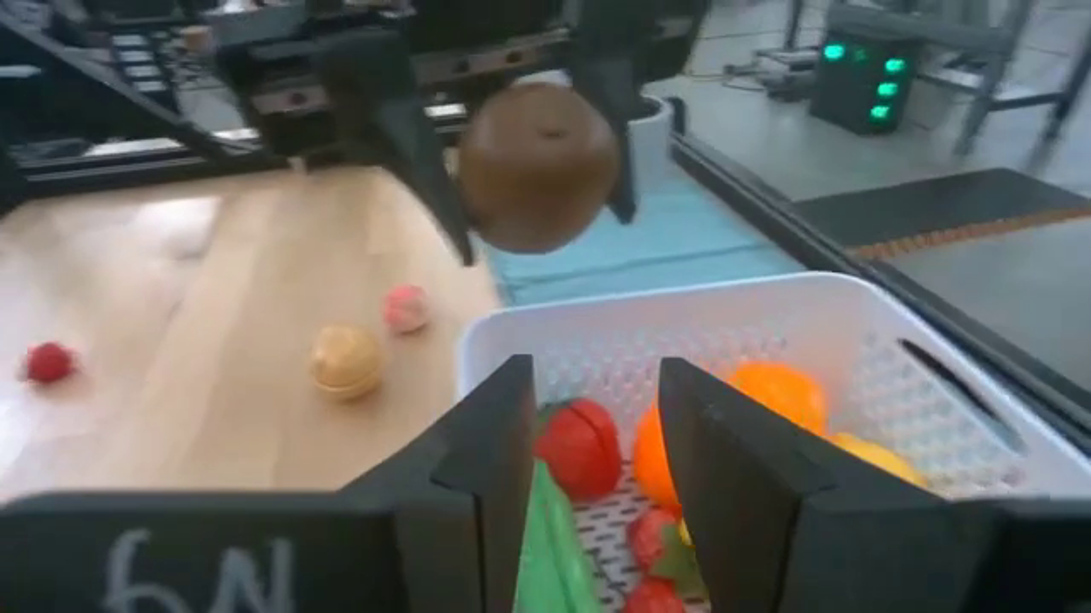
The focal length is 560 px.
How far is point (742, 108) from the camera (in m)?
3.451
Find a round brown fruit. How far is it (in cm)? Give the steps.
Location: (539, 155)
Opposite edges: (476, 229), (589, 106)
Size in the image = √((589 - 476)² + (229 - 106)²) = 167 px
Physical size ≈ 5.2 cm
Distance = focal length · physical size / size in the image = 560 · 5.2 / 167 = 17.4 cm
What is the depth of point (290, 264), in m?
0.473
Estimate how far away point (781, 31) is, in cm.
392.0
